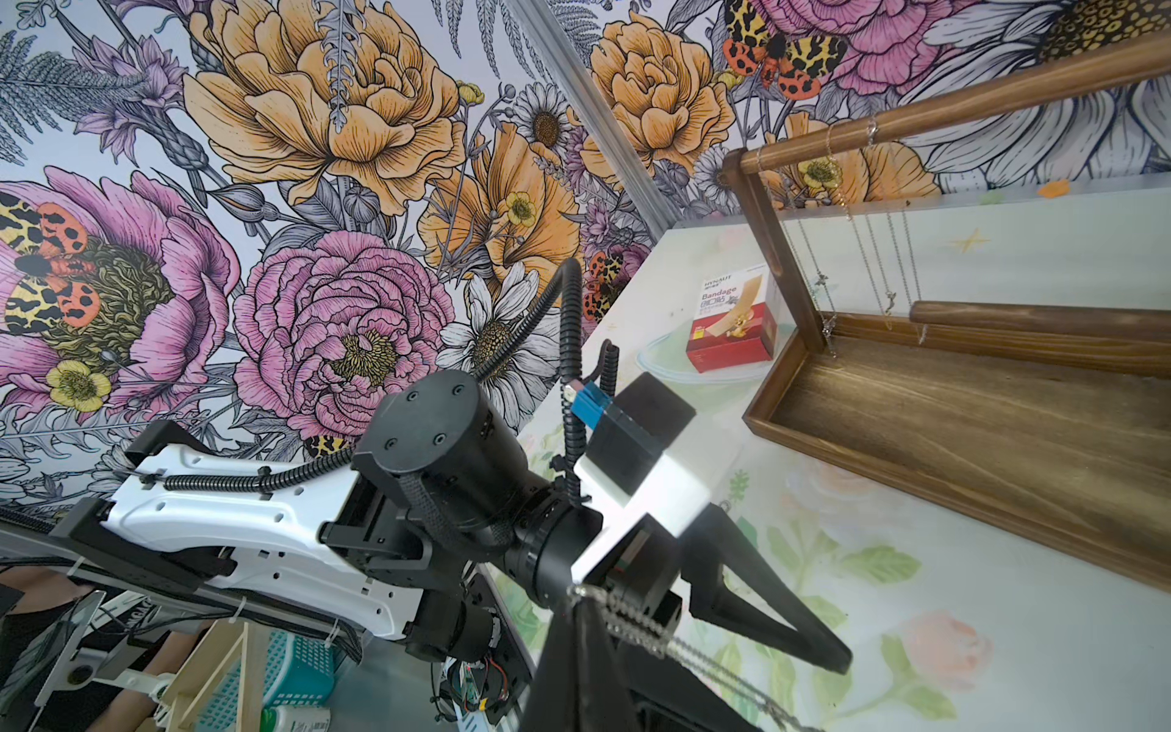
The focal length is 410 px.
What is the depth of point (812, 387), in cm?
46.6
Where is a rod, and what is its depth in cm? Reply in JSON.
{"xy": [1034, 93], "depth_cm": 21.3}
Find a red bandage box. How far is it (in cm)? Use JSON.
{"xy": [734, 326], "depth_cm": 53.6}
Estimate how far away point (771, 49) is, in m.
0.518
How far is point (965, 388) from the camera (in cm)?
37.2
